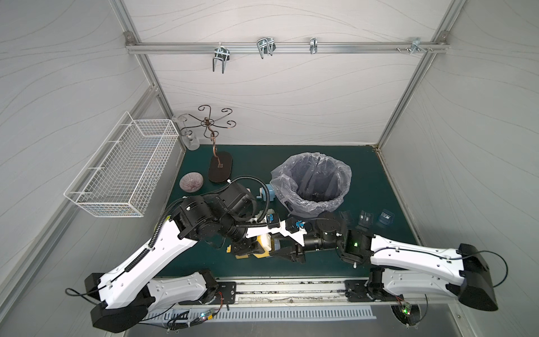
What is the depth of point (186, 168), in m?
1.141
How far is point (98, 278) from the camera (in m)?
0.399
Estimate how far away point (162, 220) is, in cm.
40.6
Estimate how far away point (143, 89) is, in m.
0.894
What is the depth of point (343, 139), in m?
1.250
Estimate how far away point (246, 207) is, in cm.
47.9
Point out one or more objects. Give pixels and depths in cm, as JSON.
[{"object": "blue tinted sharpener tray", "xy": [386, 215], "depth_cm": 94.9}, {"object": "clear glass cup", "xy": [189, 139], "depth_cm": 98.7}, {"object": "white wire basket", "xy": [121, 179], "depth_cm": 69.7}, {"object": "bronze mug tree stand", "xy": [221, 163], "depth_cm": 111.3}, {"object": "pink patterned bowl", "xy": [190, 182], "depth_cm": 104.7}]
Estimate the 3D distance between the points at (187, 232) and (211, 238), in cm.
5.9
